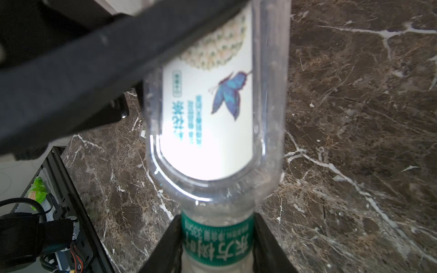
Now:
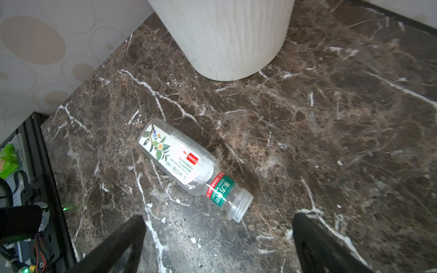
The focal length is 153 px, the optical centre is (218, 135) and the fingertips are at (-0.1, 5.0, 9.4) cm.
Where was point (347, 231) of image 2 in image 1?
[329, 158]
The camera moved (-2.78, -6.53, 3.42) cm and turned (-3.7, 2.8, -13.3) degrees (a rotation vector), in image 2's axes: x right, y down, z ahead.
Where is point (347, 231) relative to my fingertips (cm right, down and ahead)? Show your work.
In image 1: (329, 158)
Lens distortion: small, but non-square pixels can throw off triangulation
Depth ≈ 20.1 cm
Right of the camera ≈ 17.0 cm
Down from the camera ≈ 11.9 cm
Offset = (right, down, depth) - fingertips = (17.0, 11.9, 20.1) - (-0.1, 5.0, 9.4) = (17.1, 6.9, 10.7) cm
Is that point where the fingertips would close? no
